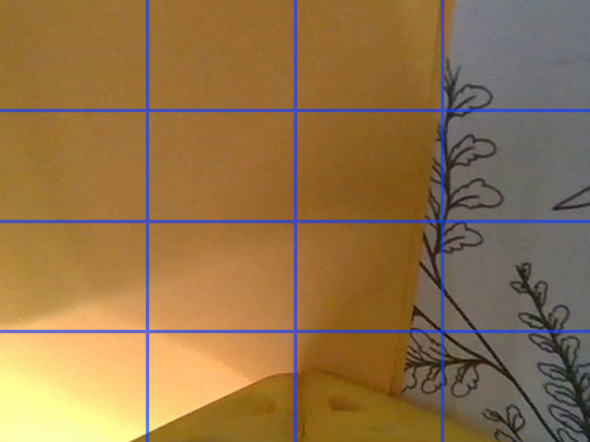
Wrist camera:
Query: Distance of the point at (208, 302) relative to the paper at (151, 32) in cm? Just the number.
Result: 4.4
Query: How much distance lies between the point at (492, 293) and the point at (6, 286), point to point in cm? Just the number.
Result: 12.9
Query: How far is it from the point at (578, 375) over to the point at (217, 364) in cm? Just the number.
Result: 6.0
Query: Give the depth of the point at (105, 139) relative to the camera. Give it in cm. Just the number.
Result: 10.7
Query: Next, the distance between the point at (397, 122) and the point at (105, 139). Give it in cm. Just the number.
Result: 5.9
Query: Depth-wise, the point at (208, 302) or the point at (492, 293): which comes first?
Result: point at (492, 293)
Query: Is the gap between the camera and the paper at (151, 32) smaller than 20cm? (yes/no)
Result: yes
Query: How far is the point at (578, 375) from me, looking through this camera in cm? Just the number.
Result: 6.6
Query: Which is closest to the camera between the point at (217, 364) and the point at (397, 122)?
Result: point at (397, 122)
